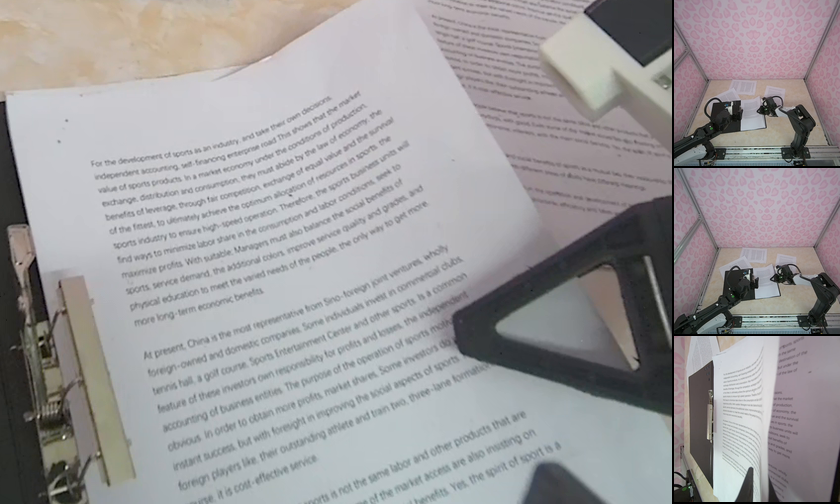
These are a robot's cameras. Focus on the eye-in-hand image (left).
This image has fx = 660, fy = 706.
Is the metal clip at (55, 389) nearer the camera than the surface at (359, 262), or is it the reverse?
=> Looks like the metal clip at (55, 389).
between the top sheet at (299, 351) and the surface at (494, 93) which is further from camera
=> The surface at (494, 93) is farther.
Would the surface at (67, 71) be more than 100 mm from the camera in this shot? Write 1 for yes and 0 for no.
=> 1
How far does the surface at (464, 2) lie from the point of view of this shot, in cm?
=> The depth is 44.4 cm.
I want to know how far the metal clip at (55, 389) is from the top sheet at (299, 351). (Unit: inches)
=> Just about 3.9 in.
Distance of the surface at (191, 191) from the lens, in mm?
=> 299 mm from the camera.
